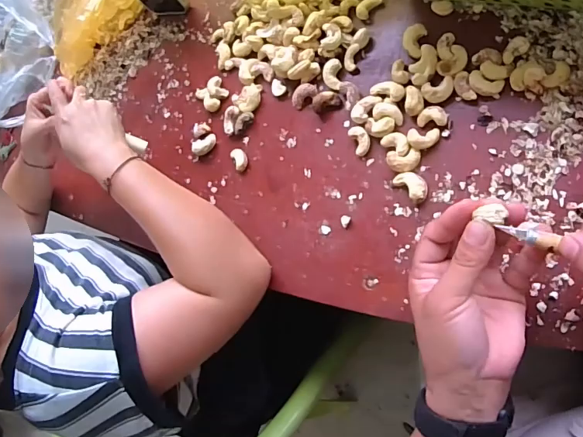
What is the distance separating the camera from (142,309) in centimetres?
36.0

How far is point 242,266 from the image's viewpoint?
1.242 feet

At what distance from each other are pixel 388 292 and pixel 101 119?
28.3cm

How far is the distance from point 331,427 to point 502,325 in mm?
779

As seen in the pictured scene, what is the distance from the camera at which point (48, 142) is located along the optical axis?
1.596 ft

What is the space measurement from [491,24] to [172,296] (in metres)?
0.339

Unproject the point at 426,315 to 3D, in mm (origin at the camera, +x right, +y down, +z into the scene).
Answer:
(75, 57, 264)

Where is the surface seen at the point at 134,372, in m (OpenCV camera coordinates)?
(-0.127, 0.120, 0.346)

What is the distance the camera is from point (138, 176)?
1.226 feet

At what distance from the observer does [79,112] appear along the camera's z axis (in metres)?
0.394

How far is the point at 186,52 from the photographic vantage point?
515mm

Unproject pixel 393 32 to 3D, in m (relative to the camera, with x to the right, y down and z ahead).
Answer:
(0.087, -0.165, 0.394)

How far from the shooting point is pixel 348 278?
1.221ft

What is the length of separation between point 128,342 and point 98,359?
3.0 centimetres

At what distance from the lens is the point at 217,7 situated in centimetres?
50.5

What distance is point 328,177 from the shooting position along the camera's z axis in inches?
15.67

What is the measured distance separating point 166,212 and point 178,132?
160 mm
